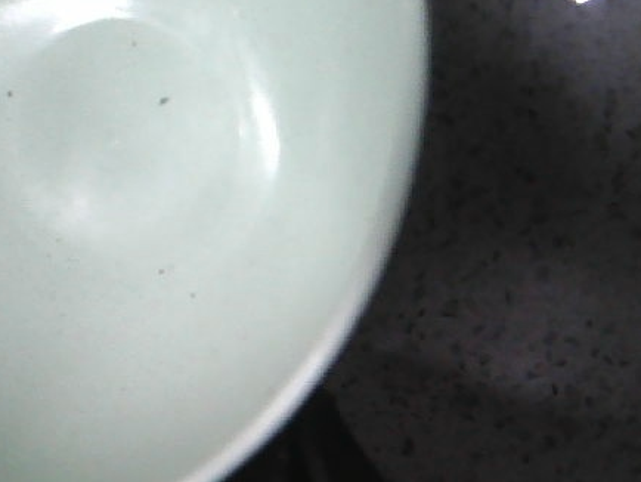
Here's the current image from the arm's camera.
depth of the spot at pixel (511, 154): 0.139 m.
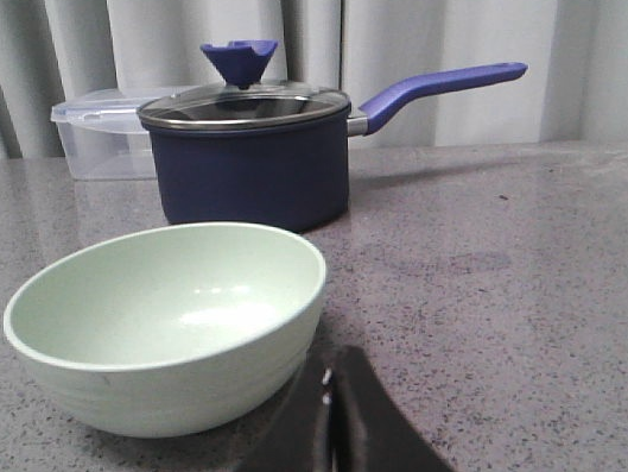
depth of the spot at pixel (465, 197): 0.507 m.
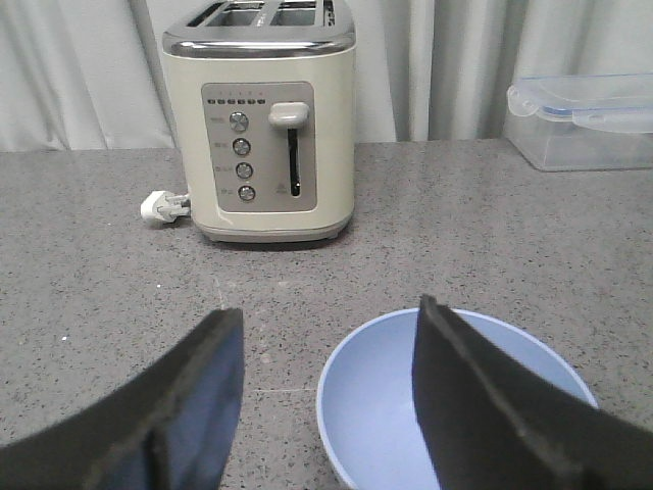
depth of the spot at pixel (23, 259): 0.449 m.
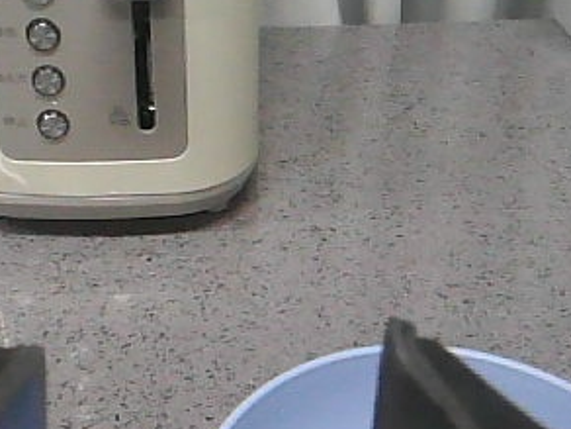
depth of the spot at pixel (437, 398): 0.099 m.
